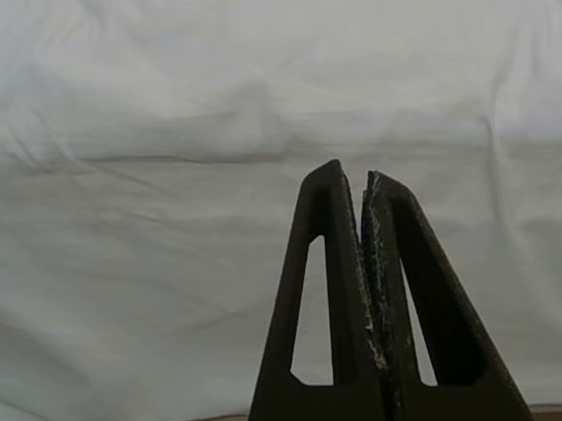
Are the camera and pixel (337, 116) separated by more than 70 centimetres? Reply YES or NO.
NO.

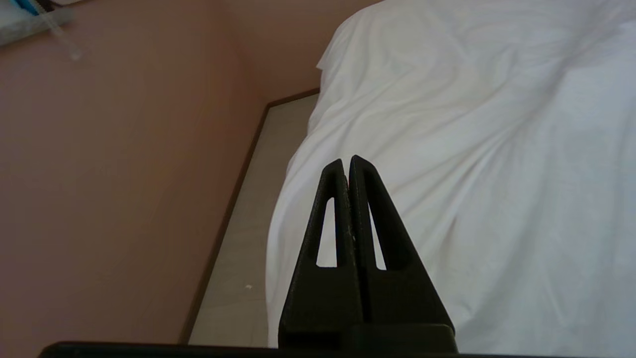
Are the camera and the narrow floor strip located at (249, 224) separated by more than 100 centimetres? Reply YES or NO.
YES.

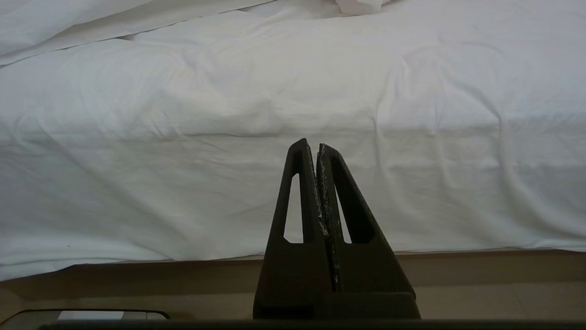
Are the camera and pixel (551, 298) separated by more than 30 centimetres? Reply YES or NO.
YES.

